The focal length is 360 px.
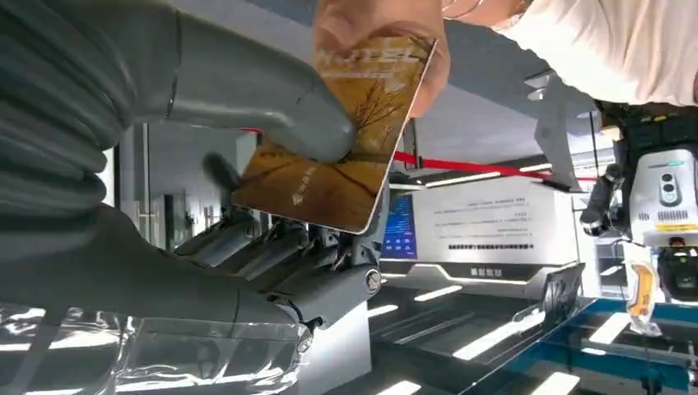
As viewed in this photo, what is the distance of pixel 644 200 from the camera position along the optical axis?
4.774ft

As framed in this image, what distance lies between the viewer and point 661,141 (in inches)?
56.86

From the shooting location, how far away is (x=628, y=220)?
1.517 meters

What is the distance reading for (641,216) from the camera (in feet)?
4.808

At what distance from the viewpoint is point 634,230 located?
58.56 inches

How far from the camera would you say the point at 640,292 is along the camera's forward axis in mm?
1409

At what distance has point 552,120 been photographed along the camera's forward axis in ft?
8.871

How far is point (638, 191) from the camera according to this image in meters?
1.473

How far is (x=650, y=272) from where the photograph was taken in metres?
1.406
